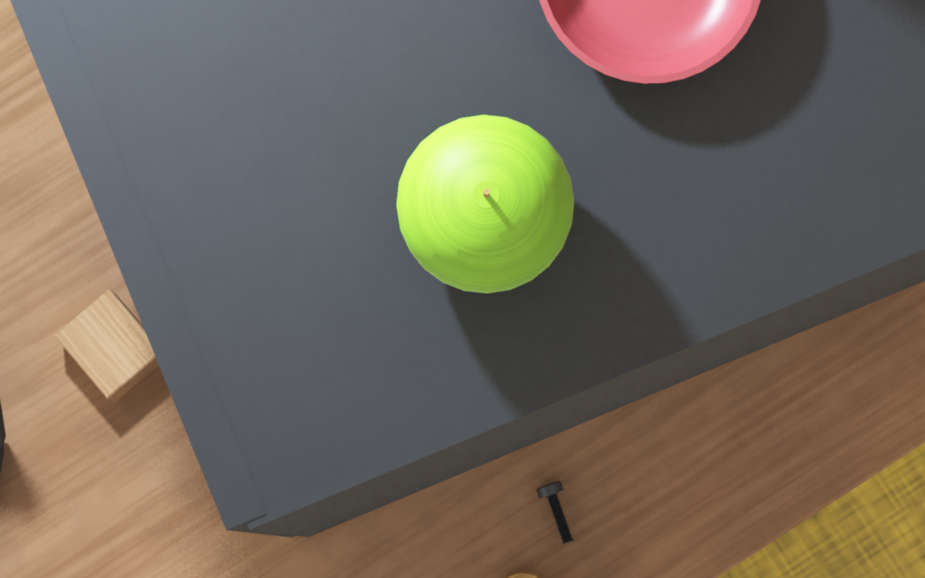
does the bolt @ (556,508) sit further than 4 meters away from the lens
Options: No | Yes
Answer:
No
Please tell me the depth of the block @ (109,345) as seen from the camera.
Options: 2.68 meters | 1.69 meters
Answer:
1.69 meters
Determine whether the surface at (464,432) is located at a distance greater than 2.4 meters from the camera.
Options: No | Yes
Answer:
No
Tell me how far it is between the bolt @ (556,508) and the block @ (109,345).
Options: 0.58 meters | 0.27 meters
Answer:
0.27 meters
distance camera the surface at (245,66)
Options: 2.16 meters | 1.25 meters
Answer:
1.25 meters
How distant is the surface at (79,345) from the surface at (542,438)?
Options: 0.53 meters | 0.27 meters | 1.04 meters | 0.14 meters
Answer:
0.27 meters
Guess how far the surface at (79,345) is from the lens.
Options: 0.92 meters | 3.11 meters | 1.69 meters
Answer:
1.69 meters
